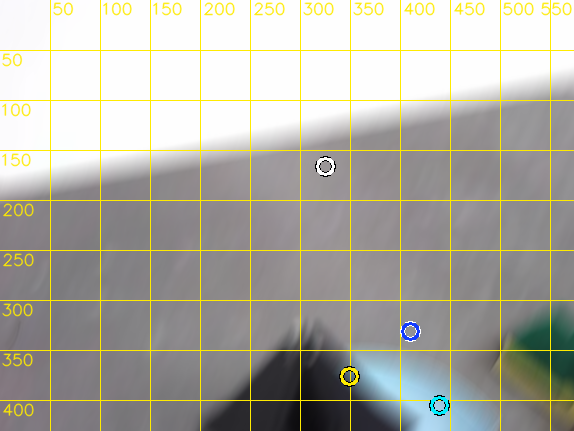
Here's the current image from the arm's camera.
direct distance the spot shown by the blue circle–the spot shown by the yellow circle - 447 mm
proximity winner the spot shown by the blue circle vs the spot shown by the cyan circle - the spot shown by the cyan circle
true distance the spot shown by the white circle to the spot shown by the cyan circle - 431 mm
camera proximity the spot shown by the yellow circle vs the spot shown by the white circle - the spot shown by the yellow circle
